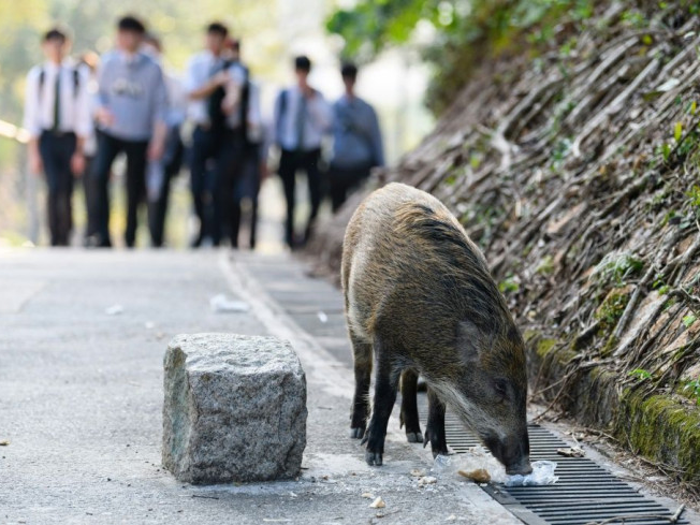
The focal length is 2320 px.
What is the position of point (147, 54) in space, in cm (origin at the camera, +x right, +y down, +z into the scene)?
(-243, -250, 2788)

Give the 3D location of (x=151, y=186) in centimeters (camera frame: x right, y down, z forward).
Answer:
(-254, -98, 2982)

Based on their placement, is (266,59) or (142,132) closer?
(142,132)

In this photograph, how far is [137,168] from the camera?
2769 cm

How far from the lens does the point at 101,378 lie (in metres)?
12.7

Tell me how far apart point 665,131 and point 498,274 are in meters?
1.78

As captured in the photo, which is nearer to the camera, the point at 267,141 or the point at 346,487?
the point at 346,487

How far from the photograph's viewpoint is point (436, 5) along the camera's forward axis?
1069 inches

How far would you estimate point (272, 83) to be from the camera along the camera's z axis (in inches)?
2867

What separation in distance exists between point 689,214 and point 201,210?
57.3 feet

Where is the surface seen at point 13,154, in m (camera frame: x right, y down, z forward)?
(-7.60, -2.45, 52.43)

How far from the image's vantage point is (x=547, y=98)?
19402 mm

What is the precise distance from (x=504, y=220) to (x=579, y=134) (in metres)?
0.83

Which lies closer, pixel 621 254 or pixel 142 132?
pixel 621 254

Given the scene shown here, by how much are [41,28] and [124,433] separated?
196 ft

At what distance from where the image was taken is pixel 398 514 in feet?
28.1

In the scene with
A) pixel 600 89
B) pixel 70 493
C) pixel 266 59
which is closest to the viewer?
pixel 70 493

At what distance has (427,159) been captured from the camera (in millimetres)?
23732

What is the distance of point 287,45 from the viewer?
70.1m

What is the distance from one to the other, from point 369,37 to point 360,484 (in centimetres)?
1918

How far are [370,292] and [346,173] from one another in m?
19.0

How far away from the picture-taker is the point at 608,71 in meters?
17.9

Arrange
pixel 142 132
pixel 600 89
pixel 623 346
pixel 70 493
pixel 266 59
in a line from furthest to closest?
pixel 266 59 > pixel 142 132 > pixel 600 89 > pixel 623 346 > pixel 70 493
